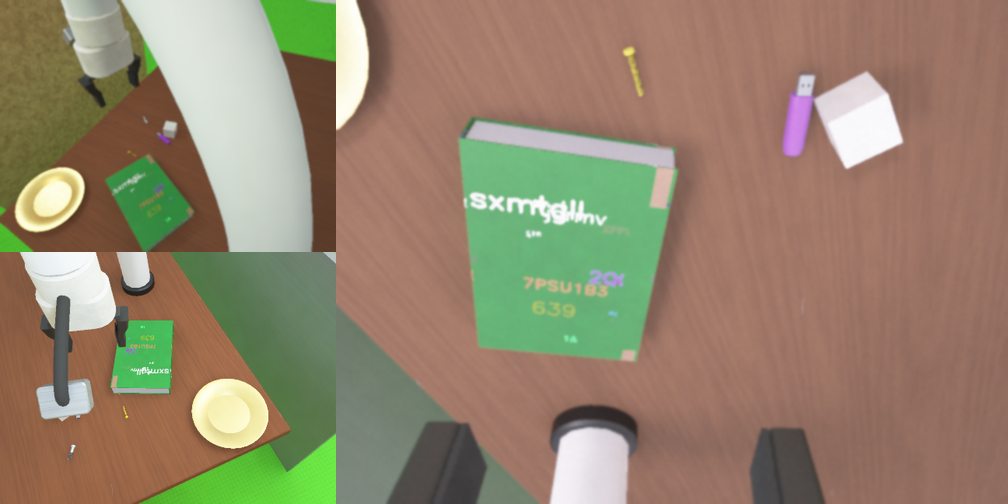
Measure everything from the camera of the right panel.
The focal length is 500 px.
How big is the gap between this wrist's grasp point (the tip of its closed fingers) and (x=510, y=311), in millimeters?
267

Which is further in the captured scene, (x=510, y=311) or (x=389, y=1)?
(x=510, y=311)

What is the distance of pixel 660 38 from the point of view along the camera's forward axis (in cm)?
27.5

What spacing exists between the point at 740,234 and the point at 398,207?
23.9cm

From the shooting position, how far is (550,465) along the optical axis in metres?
0.570

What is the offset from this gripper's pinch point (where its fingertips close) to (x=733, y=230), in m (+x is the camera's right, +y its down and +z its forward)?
(0.058, -0.064, 0.238)

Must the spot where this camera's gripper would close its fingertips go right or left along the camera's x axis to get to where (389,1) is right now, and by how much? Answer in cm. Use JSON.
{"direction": "left", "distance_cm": 13.3}

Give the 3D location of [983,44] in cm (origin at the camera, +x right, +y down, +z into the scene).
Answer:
(17.6, -11.8, 28.2)

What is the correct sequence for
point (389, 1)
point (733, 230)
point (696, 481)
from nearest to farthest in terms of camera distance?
1. point (389, 1)
2. point (733, 230)
3. point (696, 481)

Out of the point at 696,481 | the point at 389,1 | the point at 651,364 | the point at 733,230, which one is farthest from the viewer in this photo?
the point at 696,481

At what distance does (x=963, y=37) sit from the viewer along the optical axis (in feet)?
0.917

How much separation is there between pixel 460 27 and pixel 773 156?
0.646ft

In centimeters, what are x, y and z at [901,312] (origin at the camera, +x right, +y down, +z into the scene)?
(19.6, 5.2, 42.4)

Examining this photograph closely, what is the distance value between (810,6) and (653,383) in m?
0.343

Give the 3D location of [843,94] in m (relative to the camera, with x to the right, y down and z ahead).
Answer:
(0.099, -0.091, 0.287)

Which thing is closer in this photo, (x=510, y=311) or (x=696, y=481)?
(x=510, y=311)

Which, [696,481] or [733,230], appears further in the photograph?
[696,481]

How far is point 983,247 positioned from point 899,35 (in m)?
0.190

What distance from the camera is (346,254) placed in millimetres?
365

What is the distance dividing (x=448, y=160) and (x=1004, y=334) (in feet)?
1.562

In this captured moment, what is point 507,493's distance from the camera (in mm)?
955

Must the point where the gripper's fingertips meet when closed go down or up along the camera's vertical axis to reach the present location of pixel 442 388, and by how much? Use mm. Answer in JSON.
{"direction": "down", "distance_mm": 80}

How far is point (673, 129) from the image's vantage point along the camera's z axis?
31.0 cm

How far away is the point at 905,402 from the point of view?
510 mm

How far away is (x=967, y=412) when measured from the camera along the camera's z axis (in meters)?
0.526

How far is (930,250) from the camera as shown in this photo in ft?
1.248

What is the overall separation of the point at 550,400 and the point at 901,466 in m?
0.424
